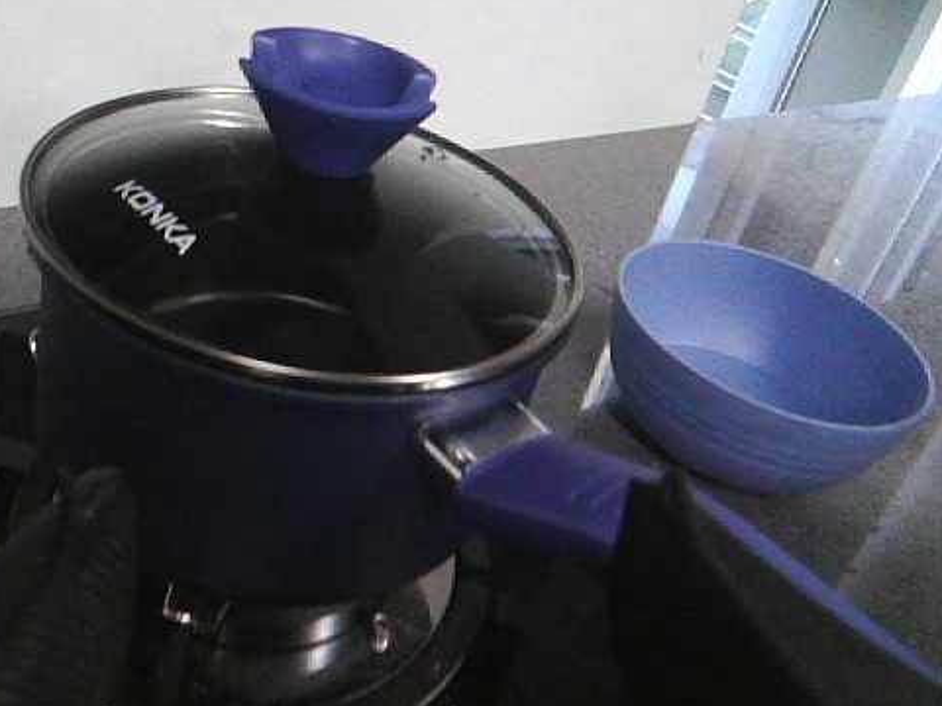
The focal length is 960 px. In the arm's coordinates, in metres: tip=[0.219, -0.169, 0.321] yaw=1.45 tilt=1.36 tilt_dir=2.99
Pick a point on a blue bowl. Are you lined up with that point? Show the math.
Blue bowl: pixel (764, 375)
Going straight down, the gripper lands: below the picture
Gap right in the picture ≈ 0.244 m
Gap up in the picture ≈ 0.324 m
Picture right, in the arm's axes = (cos(yaw), sin(yaw)) = (cos(1.45), sin(1.45)) = (0.121, 0.993)
Picture up, in the arm's axes = (-sin(yaw), cos(yaw)) = (-0.993, 0.121)
Move = gap right · picture right + gap up · picture up = 0.244 · (0.121, 0.993) + 0.324 · (-0.993, 0.121) = (-0.292, 0.281) m
Goal = tip + move = (0.219, -0.169) + (-0.292, 0.281) = (-0.073, 0.112) m
Distance to move = √((-0.292)² + 0.281²) = 0.405 m
Lined up (within 0.02 m)? 0.405 ≥ 0.02, so no
